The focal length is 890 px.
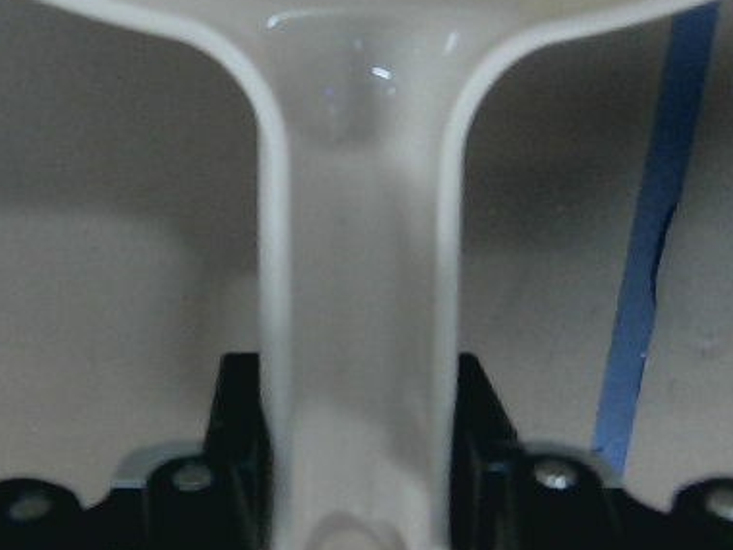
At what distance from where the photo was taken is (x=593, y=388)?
230mm

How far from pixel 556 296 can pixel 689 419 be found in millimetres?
49

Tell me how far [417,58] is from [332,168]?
0.94 inches

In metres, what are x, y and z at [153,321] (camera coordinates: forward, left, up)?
(0.209, 0.050, -0.011)

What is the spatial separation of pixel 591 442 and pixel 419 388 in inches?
3.86

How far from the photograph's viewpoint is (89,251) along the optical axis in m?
0.20

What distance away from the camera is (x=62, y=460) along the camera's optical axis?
21.7cm

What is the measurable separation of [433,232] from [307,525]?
2.13 inches

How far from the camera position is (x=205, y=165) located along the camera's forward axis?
0.20 metres

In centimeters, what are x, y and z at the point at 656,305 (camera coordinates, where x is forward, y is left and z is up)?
(22.6, -7.0, -0.7)

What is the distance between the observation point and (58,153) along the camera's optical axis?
0.19 metres

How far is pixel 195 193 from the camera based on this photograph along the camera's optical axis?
0.20 m

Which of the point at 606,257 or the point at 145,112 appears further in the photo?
the point at 606,257

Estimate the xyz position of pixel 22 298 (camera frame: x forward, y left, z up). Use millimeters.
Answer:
(203, 80, -6)

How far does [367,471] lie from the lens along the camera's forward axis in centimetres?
15.9

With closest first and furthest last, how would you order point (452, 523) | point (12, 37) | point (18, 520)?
point (18, 520) → point (452, 523) → point (12, 37)

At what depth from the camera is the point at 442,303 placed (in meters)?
0.15

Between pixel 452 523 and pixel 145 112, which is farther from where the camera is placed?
pixel 145 112

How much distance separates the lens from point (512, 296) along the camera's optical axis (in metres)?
0.22

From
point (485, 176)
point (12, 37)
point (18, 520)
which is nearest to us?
point (18, 520)

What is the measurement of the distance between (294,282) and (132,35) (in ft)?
0.25

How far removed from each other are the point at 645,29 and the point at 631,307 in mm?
66

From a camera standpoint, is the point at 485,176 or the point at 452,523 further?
the point at 485,176
